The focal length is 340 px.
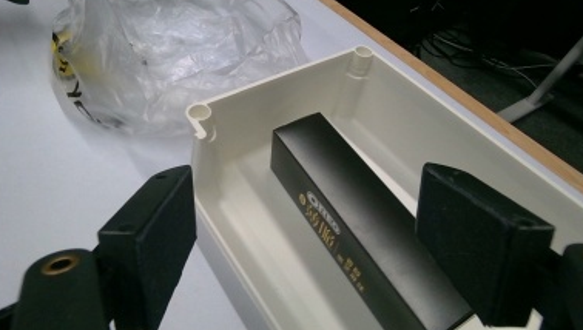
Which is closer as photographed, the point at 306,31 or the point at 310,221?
the point at 310,221

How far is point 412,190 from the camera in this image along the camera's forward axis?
0.33 m

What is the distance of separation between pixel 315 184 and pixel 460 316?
4.79 inches

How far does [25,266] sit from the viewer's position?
0.24 m

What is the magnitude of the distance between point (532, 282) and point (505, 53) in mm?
2162

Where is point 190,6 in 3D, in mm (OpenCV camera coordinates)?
(-145, -227, 471)

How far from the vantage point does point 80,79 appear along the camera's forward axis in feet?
1.01

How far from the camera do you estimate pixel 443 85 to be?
47.4 cm

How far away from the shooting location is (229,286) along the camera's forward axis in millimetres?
252

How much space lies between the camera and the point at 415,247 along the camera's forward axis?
0.23 m

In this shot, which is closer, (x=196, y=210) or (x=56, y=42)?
(x=196, y=210)

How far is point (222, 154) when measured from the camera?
302mm

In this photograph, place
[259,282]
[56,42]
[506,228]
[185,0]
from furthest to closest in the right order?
[185,0] > [56,42] > [259,282] > [506,228]

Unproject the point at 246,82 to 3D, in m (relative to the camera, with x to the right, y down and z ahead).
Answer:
(-0.045, -0.081, 0.327)

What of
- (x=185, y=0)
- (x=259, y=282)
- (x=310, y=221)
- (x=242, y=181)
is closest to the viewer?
(x=259, y=282)

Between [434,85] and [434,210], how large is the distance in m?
0.43

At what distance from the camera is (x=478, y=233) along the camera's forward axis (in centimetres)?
7.6

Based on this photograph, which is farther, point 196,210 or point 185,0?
point 185,0

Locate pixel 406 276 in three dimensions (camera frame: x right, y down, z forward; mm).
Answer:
(72, 70, 214)

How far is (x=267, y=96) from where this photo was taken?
0.29 meters

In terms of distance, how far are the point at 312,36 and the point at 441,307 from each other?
39.2 cm

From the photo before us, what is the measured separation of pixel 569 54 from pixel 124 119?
1.69m

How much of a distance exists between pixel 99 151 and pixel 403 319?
29.3 cm
